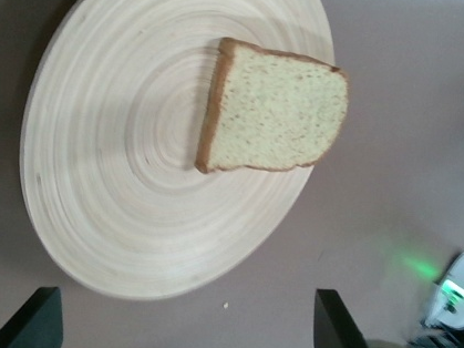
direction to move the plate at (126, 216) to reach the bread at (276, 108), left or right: right
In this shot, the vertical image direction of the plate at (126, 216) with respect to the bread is down.
